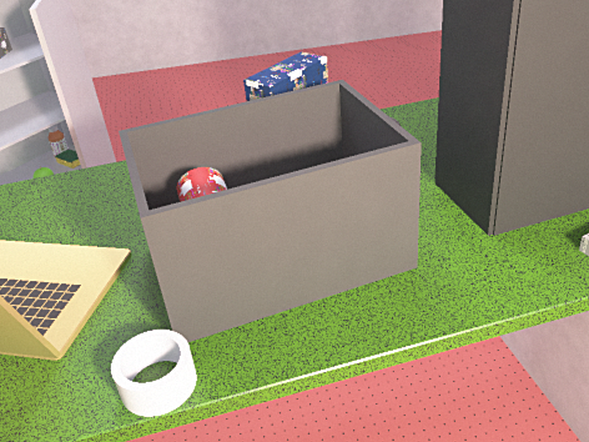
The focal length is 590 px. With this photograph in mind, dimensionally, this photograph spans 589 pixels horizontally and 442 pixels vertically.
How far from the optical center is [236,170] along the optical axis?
1001mm

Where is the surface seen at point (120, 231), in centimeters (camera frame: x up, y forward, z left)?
(-1.8, 107.0, 31.6)

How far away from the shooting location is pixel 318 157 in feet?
3.432

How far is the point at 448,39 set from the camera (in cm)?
92.1

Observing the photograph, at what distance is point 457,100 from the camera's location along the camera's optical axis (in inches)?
37.19

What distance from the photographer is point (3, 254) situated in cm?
102.5

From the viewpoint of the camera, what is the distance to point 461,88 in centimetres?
92.3

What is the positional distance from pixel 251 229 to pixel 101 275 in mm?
324

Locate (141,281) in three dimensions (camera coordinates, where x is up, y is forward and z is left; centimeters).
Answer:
(-9.6, 95.0, 24.5)

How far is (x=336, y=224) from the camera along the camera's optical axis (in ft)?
2.667

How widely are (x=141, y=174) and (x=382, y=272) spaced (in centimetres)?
41.3

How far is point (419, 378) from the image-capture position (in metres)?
1.785

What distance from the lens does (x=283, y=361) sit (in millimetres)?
790

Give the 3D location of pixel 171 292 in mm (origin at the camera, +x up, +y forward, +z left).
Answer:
(-93, 777, 161)
